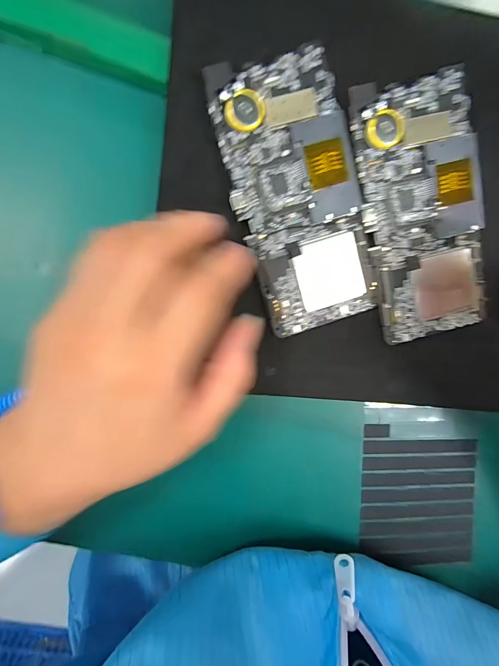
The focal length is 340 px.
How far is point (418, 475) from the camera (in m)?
0.247
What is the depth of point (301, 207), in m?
0.201
